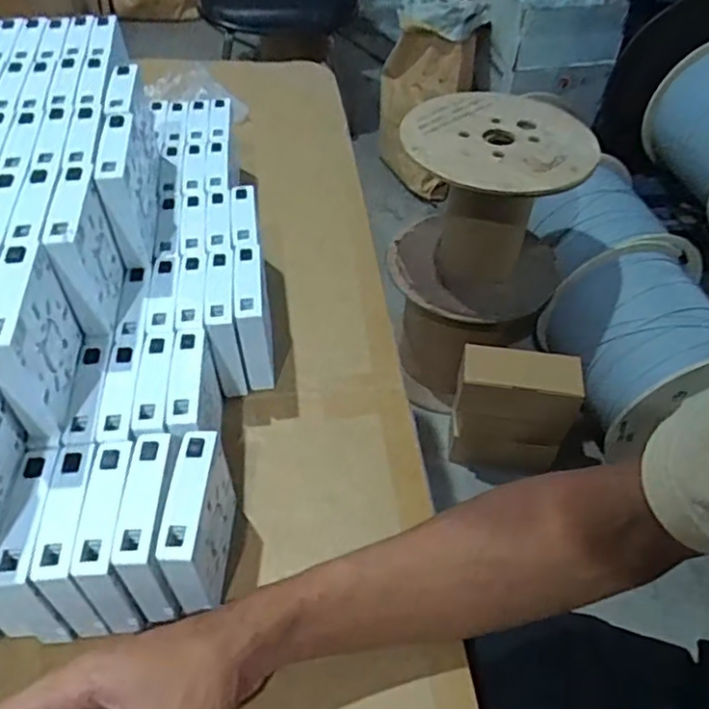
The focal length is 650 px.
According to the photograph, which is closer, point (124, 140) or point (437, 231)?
point (124, 140)

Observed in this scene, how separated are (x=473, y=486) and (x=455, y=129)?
690 mm

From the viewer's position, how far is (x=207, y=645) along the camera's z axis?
322 mm

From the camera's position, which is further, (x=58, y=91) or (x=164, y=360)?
(x=58, y=91)

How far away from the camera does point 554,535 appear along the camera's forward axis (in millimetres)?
384

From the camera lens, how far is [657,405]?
114.7 cm

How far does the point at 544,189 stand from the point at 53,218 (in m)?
0.81

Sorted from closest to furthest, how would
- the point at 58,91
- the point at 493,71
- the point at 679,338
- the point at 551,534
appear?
the point at 551,534
the point at 58,91
the point at 679,338
the point at 493,71

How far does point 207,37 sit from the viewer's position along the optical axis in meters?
2.46

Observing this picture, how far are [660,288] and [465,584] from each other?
1055 millimetres

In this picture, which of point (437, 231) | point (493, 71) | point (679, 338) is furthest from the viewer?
point (493, 71)

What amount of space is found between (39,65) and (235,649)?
49.6 centimetres

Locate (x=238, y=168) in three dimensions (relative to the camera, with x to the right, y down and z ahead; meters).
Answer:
(-0.134, -0.216, 0.747)

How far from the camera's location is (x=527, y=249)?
1360mm

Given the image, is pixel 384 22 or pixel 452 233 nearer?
pixel 452 233

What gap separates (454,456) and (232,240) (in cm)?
89.9

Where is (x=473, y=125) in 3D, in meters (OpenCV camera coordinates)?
(0.214, -0.411, 1.159)

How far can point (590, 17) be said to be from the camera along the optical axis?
175.3 cm

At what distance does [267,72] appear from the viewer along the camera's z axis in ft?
3.05

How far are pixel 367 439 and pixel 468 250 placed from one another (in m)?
0.83

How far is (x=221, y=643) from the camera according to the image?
1.065 feet

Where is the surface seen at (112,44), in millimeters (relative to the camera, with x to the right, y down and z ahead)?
(-215, -275, 572)

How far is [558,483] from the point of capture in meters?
0.41
